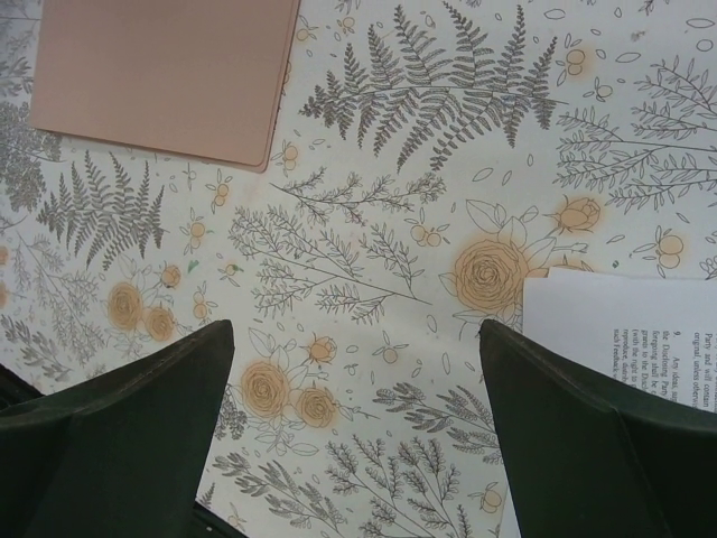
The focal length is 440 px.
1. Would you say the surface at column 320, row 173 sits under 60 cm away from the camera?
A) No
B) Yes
B
